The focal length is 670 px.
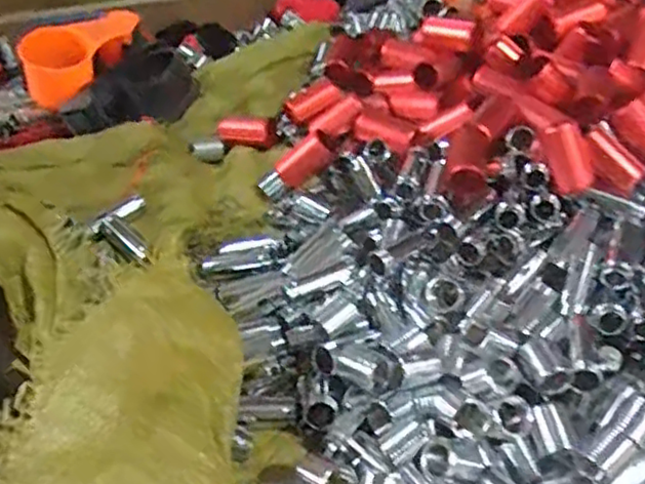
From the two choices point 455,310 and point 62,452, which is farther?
point 455,310

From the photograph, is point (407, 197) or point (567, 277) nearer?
point (567, 277)

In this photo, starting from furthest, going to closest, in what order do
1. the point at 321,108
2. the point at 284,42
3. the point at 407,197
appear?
the point at 284,42
the point at 321,108
the point at 407,197

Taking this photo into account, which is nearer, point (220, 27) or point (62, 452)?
point (62, 452)

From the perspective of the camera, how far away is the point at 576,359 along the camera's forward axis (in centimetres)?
49.7

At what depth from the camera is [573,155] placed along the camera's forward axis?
1.981 feet

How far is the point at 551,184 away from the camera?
0.614 m

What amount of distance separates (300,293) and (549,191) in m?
0.245

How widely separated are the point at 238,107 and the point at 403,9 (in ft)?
0.952

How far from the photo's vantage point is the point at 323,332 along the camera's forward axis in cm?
54.7

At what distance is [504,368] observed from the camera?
47.9 centimetres

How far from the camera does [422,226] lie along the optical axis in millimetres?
604

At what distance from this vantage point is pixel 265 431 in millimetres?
518

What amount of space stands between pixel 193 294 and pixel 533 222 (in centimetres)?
31.3

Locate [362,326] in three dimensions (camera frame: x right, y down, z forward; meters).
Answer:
(0.034, 0.071, 0.566)

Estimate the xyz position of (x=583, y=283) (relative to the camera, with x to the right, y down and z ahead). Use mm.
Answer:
(217, 35, 560)

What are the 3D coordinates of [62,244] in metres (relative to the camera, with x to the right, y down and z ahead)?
(-0.208, 0.002, 0.536)

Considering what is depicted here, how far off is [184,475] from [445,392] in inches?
7.95

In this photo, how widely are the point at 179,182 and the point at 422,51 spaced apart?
1.044 ft

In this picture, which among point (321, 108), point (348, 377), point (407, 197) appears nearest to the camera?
point (348, 377)

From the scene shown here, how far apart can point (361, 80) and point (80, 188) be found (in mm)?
337

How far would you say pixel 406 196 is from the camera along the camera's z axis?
63.2 cm

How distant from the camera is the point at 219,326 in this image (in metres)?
0.477
